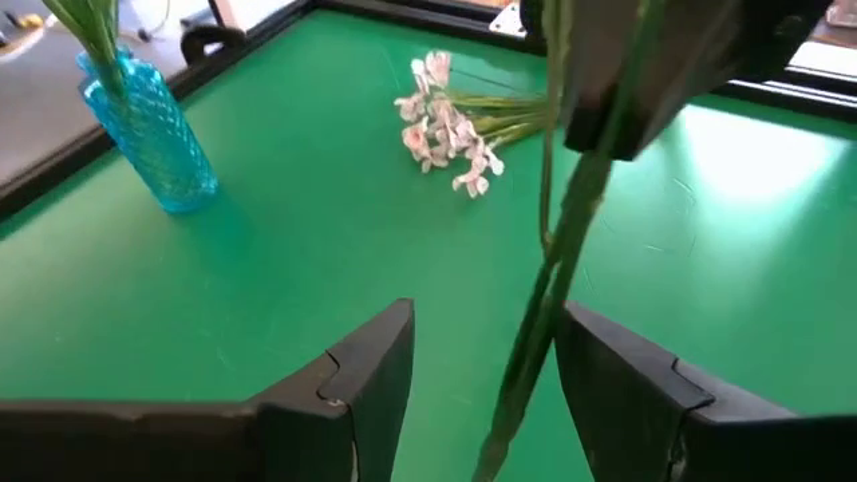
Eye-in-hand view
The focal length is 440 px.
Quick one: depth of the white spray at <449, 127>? The camera is 409 mm from the white spray at <449, 127>.
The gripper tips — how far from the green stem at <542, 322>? 18 mm away.
